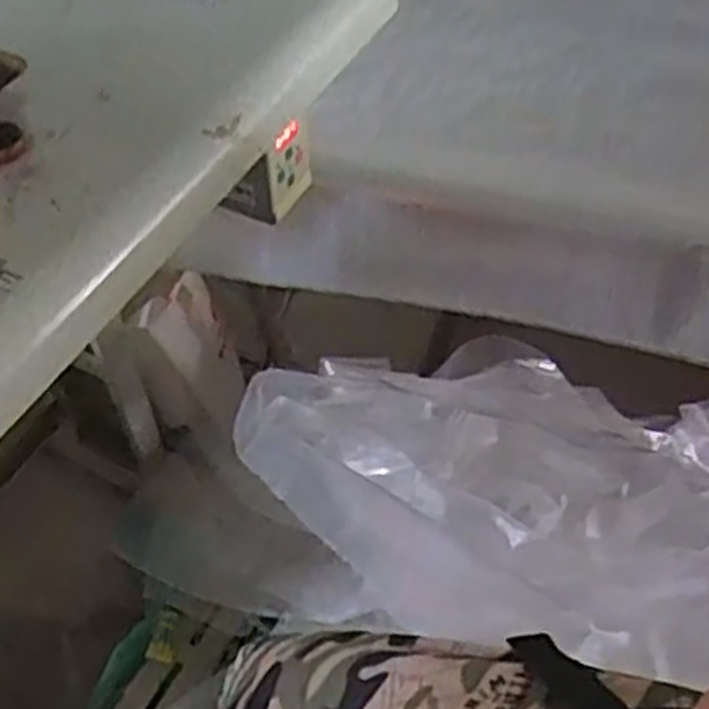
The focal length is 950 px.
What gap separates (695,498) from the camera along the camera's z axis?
89.4 centimetres

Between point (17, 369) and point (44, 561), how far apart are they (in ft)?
2.533

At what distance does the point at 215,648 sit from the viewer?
1037 mm

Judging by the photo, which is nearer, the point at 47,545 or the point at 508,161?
the point at 508,161

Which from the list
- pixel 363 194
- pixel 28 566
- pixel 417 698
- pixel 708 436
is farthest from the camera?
pixel 28 566

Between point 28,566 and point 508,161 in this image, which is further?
point 28,566

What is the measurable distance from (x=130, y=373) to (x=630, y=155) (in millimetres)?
552

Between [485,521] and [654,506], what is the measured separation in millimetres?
163

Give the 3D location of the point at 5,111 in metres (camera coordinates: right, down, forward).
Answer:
(-0.197, -0.137, 0.530)

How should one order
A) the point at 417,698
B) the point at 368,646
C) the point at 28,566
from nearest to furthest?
the point at 417,698
the point at 368,646
the point at 28,566

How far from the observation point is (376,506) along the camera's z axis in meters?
0.735

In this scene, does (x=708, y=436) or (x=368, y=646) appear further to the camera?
(x=708, y=436)

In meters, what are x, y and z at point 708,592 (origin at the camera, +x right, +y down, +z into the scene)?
(0.296, 0.199, 0.811)

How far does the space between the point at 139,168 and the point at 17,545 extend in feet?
2.507

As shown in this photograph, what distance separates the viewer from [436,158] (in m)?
0.818

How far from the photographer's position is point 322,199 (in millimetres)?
843

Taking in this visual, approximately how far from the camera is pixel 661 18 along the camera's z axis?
944 mm

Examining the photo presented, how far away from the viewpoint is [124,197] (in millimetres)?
485

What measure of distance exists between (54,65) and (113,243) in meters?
0.149

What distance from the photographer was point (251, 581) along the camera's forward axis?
974 millimetres

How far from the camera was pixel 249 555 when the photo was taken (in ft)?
3.266

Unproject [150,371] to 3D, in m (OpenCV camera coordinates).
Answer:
(-0.223, 0.018, 1.038)

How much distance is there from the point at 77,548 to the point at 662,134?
80.0 cm
